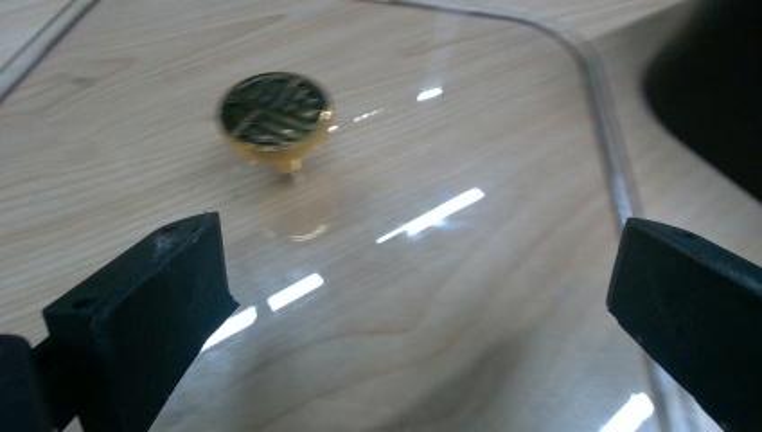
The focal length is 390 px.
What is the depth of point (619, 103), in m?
0.176
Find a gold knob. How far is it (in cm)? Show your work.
Location: (275, 112)
Endpoints: (224, 96), (326, 138)
Span in pixels = √((326 − 224)² + (138 − 96)²) = 110 px
True span ≈ 3.3 cm
Depth = focal length × true span / span in pixels = 390 × 3.3 / 110 = 11.7 cm
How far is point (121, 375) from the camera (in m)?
0.056
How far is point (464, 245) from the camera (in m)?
0.133
